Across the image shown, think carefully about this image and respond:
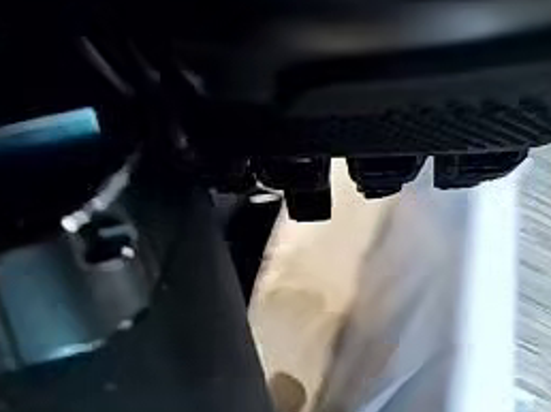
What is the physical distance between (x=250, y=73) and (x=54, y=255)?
2.3cm

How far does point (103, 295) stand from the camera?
56mm

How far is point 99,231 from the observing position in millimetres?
57

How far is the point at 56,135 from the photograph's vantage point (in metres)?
0.060

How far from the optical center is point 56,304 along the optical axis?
0.176 ft

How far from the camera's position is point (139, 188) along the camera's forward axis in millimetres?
60

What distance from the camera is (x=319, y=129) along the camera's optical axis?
66 mm

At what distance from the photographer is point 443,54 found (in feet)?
0.191

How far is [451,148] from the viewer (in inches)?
2.80

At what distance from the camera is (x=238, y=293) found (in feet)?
0.239

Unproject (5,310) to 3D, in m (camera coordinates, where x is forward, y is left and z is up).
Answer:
(0.053, 0.021, -0.008)

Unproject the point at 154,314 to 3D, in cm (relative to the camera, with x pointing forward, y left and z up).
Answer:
(5.9, 1.1, -1.0)

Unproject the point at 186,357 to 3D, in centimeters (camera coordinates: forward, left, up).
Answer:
(6.1, 0.8, -1.4)
